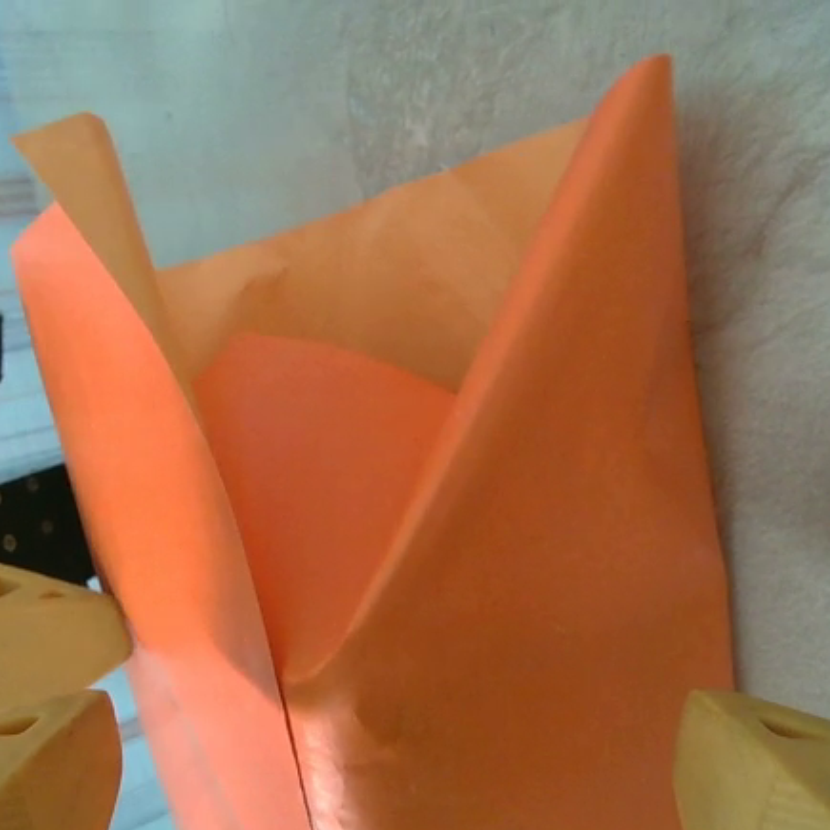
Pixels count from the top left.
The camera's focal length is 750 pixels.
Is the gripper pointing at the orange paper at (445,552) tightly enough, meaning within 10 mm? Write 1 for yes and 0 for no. 0
